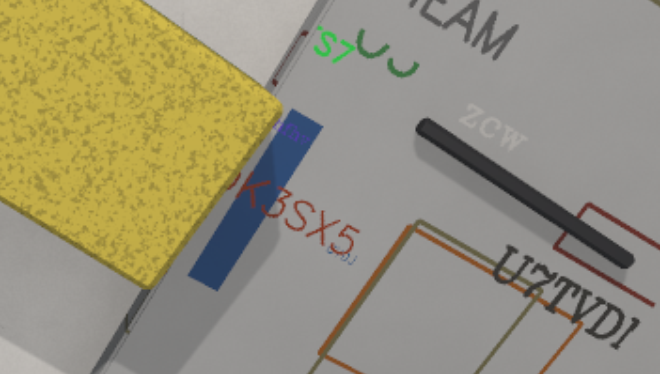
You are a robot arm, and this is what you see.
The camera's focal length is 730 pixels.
**What's the camera depth reading for the book at pixel (621, 74)?**
The depth is 20.7 cm.

**The sponge at pixel (55, 87) — depth?**
15.0 cm or so.

**How far off is the point at (232, 213) from whoever took this picture?**
It's 19.1 cm away.

**How far away does the point at (333, 109) sit from the point where this was shot?**
Its depth is about 19.1 cm.

**need distance the sponge at pixel (55, 87) to the point at (469, 271)**
Just about 12.3 cm.

**what depth is the point at (502, 181) at**
Maybe 20.3 cm.

**Q: distance between the book at pixel (621, 74) and the point at (602, 233)?**
Looks like 4.3 cm.

**Estimate the distance from the camera to the point at (469, 271).**
The camera is 21.3 cm from the point at (469, 271).

